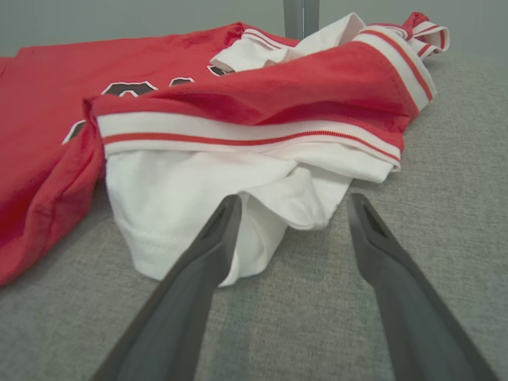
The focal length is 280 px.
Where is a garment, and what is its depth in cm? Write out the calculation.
Pixel: (268, 134)
Edges: (114, 213), (429, 74)
Span in pixels = sqrt((429 - 114)^2 + (213 - 74)^2) = 344 px
Actual span ≈ 18.3 cm
Depth = focal length * actual span / span in pixels = 280 * 18.3 / 344 = 14.9 cm
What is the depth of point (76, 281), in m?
0.122
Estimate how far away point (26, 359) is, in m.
0.104
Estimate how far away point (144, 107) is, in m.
0.128
